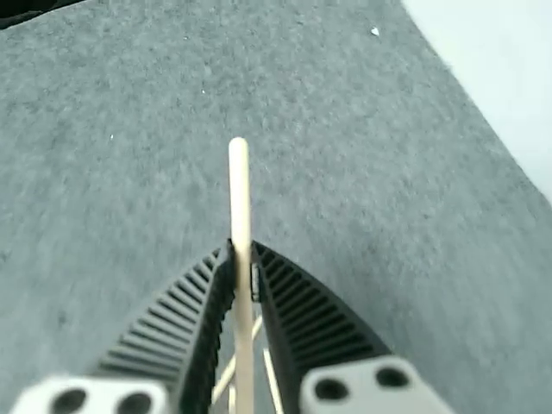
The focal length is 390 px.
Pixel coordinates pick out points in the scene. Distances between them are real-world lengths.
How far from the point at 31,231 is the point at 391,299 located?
0.964 ft

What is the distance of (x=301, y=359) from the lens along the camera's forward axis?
86 millimetres

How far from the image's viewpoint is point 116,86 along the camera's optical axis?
347 mm

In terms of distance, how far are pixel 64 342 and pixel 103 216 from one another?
9.3 centimetres

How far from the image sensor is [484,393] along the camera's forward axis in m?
0.355

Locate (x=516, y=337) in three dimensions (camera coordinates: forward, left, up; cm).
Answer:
(37.2, -23.6, -12.8)

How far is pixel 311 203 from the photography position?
353 millimetres

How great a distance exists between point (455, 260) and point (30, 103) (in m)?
0.402

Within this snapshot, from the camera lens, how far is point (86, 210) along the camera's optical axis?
0.300 metres

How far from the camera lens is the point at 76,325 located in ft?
0.907

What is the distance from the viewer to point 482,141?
17.23 inches

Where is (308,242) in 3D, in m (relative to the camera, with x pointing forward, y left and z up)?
(0.338, -0.035, -0.035)

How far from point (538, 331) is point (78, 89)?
0.482 metres

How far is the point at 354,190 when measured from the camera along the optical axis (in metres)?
0.372
